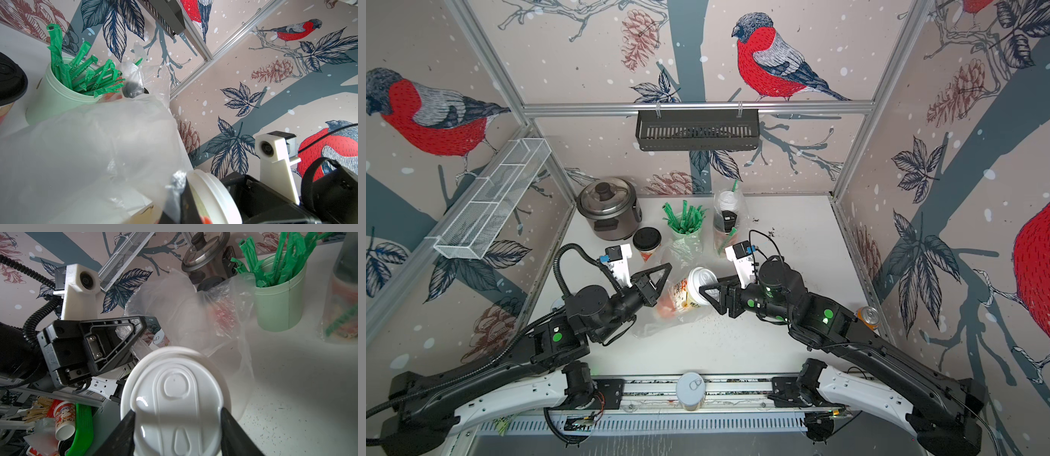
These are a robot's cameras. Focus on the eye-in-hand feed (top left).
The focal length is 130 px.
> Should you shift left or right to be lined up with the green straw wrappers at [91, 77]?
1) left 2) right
1) left
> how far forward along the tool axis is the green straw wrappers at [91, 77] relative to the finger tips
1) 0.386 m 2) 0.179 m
2) 0.179 m
